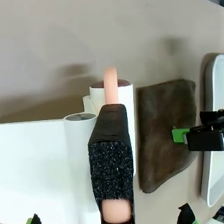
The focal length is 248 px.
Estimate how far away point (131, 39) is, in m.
0.31
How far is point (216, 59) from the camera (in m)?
0.44
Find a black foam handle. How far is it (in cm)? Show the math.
Pixel: (111, 176)
Edge pixels: (92, 187), (132, 182)
Size in pixels = sqrt((132 - 92)^2 + (187 - 182)^2) = 40 px
Physical size ≈ 2.0 cm
Distance from the camera = focal length * physical size / size in pixels = 248 * 2.0 / 40 = 12.4 cm
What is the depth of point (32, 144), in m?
0.20
